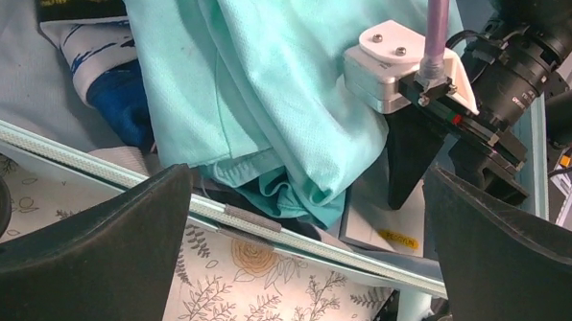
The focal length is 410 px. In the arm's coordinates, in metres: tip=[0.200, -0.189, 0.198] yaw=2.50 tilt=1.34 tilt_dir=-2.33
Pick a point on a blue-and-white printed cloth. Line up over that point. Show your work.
Blue-and-white printed cloth: at (89, 50)
Where the gripper would land: (249, 213)
Gap right in the image ≈ -0.097 m
Gap up in the image ≈ 0.112 m
Image right, in the arm's axes = (cos(yaw), sin(yaw)) = (cos(2.50), sin(2.50)) = (-0.801, 0.598)
Image up, in the arm's axes = (-sin(yaw), cos(yaw)) = (-0.598, -0.801)
Move = gap right · image right + gap up · image up = -0.097 · (-0.801, 0.598) + 0.112 · (-0.598, -0.801) = (0.011, -0.148) m
Goal = tip + move = (0.200, -0.189) + (0.011, -0.148) = (0.211, -0.337) m
Length of the move = √(0.011² + (-0.148)²) = 0.148 m
Lined up before moving (within 0.02 m)? 0.148 ≥ 0.02, so no
